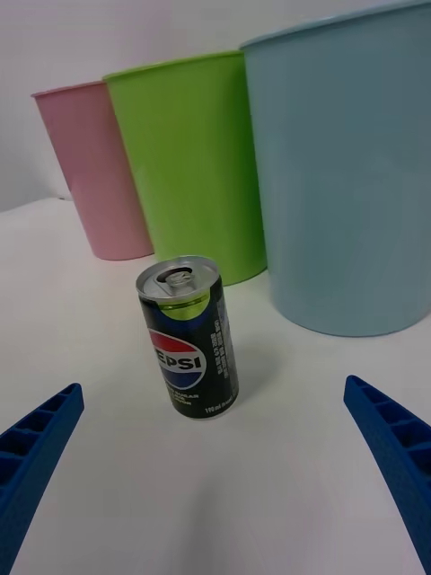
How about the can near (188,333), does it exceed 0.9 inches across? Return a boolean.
true
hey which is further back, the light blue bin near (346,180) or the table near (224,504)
It would be the light blue bin.
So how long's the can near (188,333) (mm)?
I make the can near (188,333) about 112 millimeters.
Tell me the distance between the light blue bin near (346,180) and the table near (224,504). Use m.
Close to 0.22 meters.
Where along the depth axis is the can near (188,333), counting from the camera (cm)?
21 centimeters, roughly.
